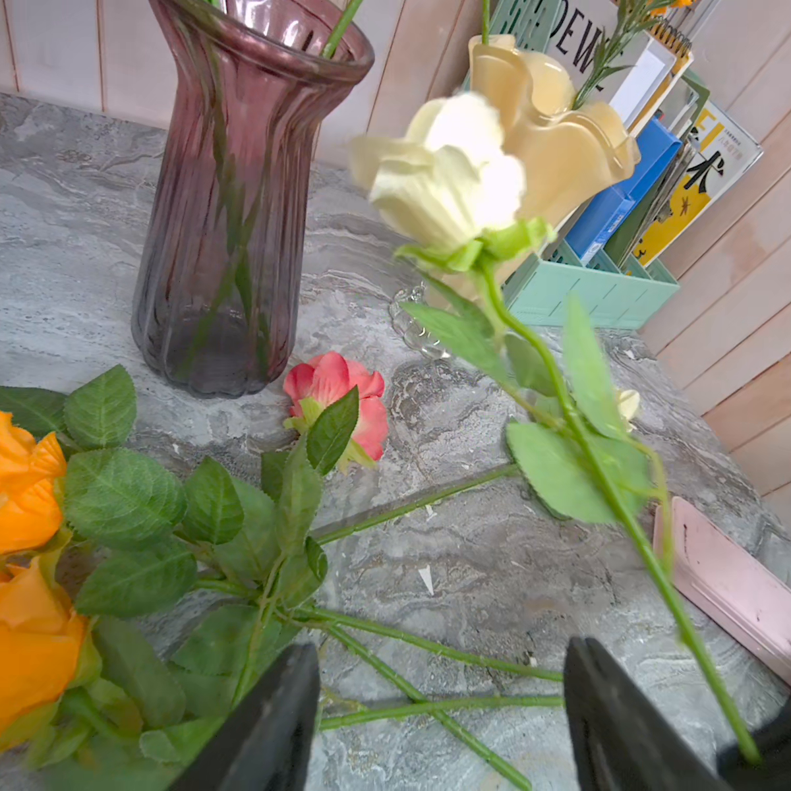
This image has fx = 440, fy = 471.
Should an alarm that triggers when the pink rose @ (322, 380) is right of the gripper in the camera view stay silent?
Yes.
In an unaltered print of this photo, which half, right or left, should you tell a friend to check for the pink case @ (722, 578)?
Right.
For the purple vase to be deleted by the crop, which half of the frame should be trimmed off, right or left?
Left.
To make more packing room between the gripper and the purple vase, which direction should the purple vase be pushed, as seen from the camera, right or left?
Left.
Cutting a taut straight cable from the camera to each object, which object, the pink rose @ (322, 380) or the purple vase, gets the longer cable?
The pink rose.
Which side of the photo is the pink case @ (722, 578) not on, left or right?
Left.
